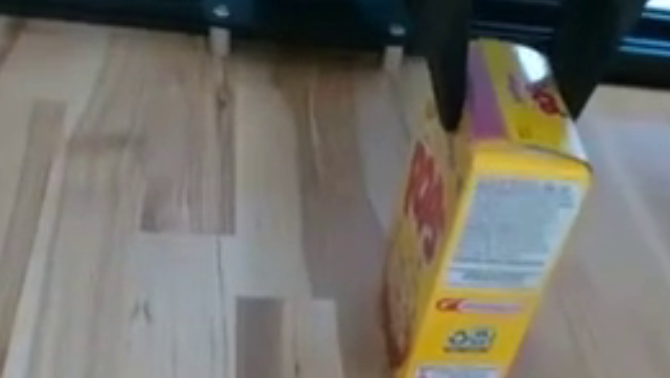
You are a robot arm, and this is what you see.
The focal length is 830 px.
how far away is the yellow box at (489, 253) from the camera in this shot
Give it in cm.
roughly 28.3 centimetres
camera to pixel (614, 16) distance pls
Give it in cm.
roughly 27.7 centimetres
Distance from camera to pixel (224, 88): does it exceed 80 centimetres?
no
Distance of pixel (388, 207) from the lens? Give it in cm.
roughly 43.7 centimetres
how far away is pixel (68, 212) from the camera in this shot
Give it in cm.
roughly 40.1 centimetres
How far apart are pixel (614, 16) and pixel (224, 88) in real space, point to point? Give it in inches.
roughly 10.7 inches
